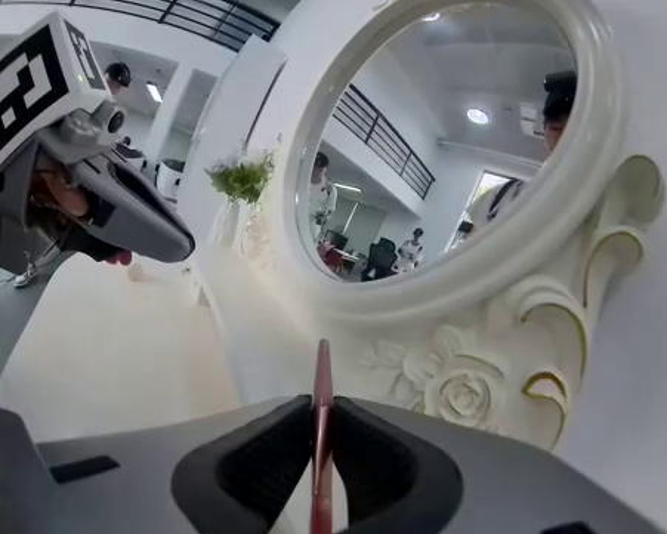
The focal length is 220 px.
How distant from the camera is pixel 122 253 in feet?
0.462

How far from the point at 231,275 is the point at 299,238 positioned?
158 millimetres

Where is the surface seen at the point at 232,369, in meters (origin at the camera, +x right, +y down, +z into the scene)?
(-0.103, 0.103, 0.202)

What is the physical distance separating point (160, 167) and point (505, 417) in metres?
2.958

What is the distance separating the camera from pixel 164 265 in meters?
0.504

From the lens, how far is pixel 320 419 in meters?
0.095

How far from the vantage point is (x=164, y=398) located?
204 mm

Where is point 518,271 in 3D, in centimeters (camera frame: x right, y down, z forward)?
(13.4, 0.1, 13.7)

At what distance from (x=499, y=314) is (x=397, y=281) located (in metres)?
0.094

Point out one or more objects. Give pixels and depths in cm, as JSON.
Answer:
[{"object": "thin reddish lip pencil", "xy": [321, 445], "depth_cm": 9.0}]

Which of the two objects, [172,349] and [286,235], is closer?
[172,349]

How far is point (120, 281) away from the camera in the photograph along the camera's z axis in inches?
14.02

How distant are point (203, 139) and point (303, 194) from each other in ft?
3.429

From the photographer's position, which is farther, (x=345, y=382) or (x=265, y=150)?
(x=265, y=150)

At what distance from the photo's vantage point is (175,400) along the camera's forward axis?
21.1 cm

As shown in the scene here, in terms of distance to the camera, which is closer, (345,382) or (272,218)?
(345,382)

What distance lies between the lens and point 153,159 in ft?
7.142

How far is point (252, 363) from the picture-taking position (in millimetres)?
218
